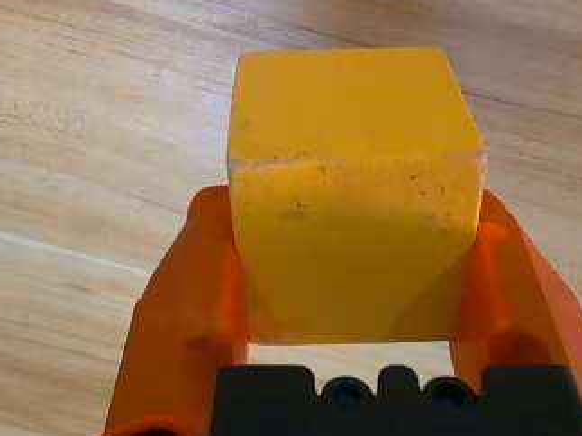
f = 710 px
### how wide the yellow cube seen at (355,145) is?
1.5 in

